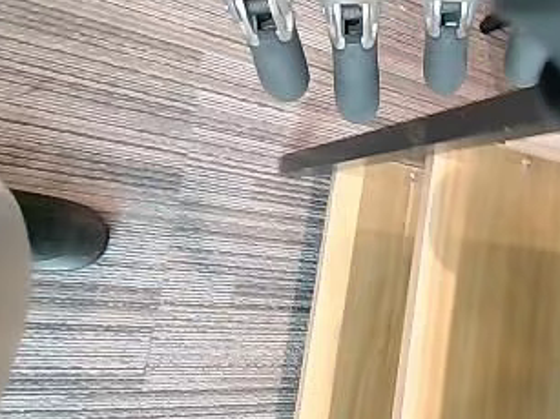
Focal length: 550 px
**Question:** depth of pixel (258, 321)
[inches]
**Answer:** 24.7

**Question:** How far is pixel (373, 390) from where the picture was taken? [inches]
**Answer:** 21.5

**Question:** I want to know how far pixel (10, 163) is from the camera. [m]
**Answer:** 0.547

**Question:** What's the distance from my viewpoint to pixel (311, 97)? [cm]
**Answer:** 64.4

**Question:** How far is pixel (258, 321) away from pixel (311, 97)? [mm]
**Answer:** 262

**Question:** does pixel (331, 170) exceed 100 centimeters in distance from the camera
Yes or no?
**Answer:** no

